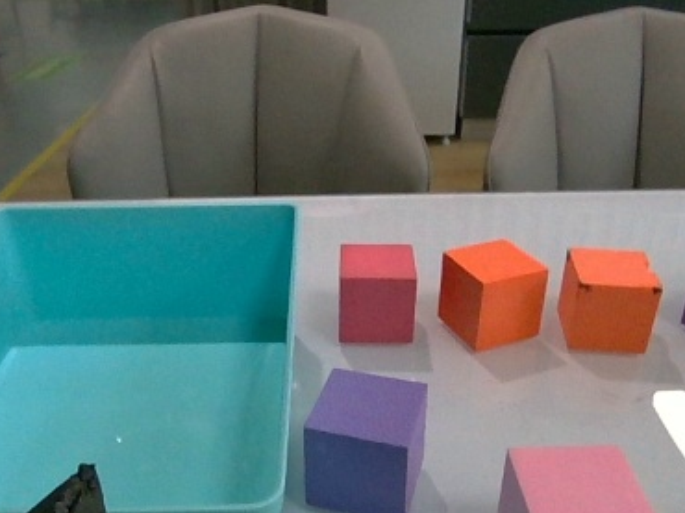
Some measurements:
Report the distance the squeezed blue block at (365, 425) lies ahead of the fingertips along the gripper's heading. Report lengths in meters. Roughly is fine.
about 0.24 meters
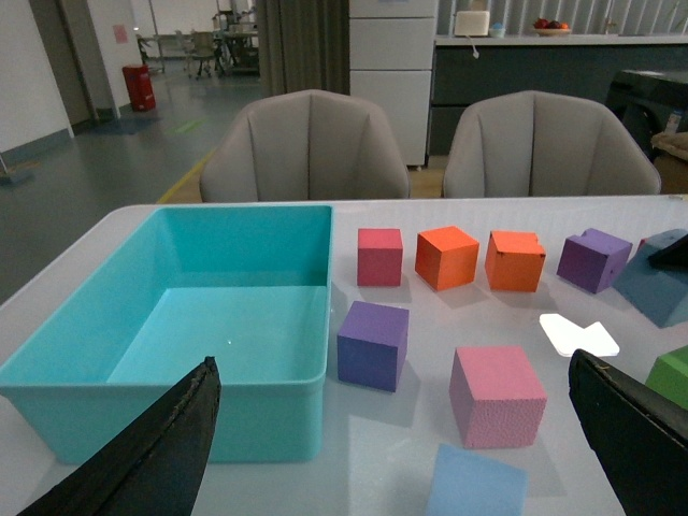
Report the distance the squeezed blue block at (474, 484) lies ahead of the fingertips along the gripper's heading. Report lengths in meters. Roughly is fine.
about 0.09 meters
